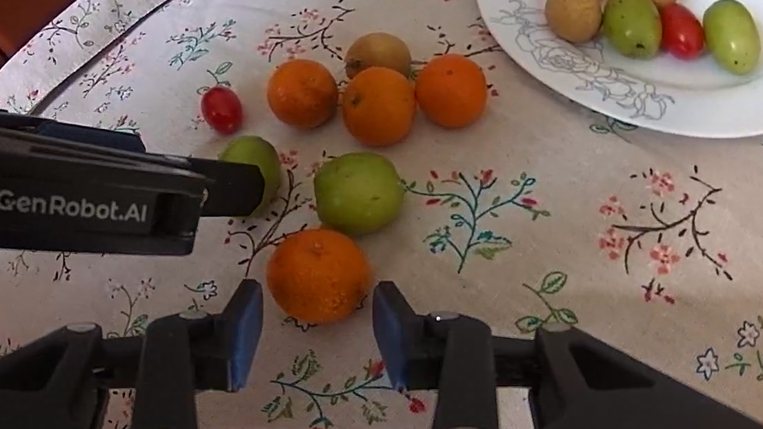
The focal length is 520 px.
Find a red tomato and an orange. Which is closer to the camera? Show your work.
Red tomato: at (222, 108), depth ~ 25.1 cm
Orange: at (318, 273), depth ~ 14.8 cm
Compare the depths: 14.8 < 25.1
Answer: orange
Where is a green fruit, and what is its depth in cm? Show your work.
Position in the image: (360, 189)
Opposite edges: (316, 202), (403, 184)
Size in the image = sqrt((403 - 316)**2 + (202 - 184)**2) = 89 px
Actual size ~ 3.3 cm
Distance = focal length * actual size / size in the image = 520 * 3.3 / 89 = 19.3 cm
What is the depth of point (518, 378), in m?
0.084
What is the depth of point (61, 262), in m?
0.247
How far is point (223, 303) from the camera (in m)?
0.202
